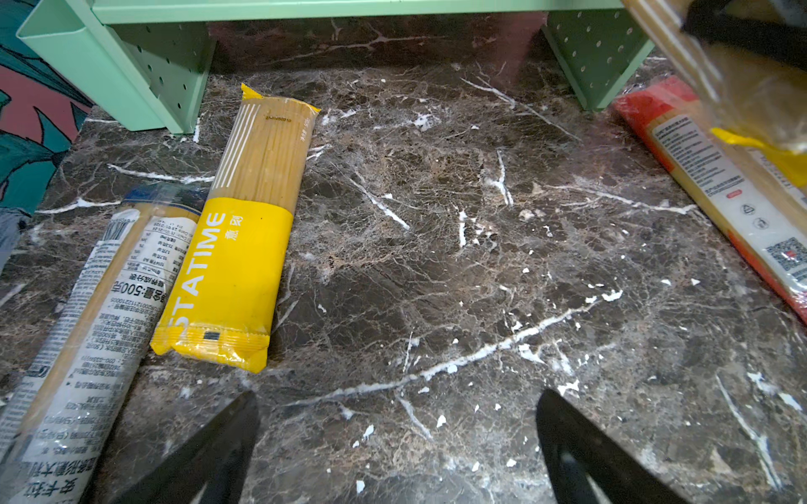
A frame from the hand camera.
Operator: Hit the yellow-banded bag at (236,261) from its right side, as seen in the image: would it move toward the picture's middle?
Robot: no
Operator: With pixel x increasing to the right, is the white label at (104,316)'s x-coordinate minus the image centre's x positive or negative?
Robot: negative
